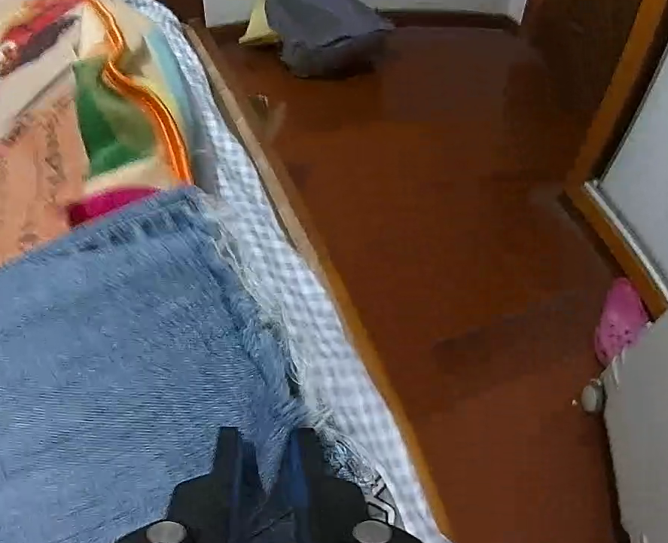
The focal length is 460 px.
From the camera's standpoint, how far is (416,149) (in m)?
1.15

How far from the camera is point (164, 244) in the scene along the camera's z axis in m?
0.17

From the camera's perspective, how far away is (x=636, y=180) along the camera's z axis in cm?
86.5

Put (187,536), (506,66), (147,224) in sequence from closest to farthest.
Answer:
1. (187,536)
2. (147,224)
3. (506,66)

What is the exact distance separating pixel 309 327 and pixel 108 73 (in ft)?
0.77

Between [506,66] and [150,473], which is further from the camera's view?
[506,66]

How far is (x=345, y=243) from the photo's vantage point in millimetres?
935

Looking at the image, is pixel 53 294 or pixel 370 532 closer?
pixel 370 532

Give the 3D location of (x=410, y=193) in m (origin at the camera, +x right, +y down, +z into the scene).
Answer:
(0.176, -0.177, 1.043)

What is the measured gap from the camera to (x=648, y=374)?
572mm

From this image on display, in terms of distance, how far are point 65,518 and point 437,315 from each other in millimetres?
800

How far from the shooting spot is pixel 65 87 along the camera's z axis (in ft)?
0.90

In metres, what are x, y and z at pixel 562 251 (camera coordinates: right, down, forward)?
(0.540, -0.060, 1.004)

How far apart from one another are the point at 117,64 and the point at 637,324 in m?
1.01

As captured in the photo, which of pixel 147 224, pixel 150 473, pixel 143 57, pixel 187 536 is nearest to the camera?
pixel 187 536

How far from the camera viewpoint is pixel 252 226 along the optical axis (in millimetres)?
387

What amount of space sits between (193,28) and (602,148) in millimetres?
879

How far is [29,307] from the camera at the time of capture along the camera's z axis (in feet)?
0.47

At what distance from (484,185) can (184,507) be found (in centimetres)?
113.2

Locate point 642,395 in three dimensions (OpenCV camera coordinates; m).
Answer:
(0.480, 0.164, 0.581)

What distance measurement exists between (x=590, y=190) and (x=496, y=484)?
28.40 inches

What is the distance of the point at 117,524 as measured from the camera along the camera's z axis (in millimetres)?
108

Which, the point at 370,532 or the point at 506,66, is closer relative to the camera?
the point at 370,532
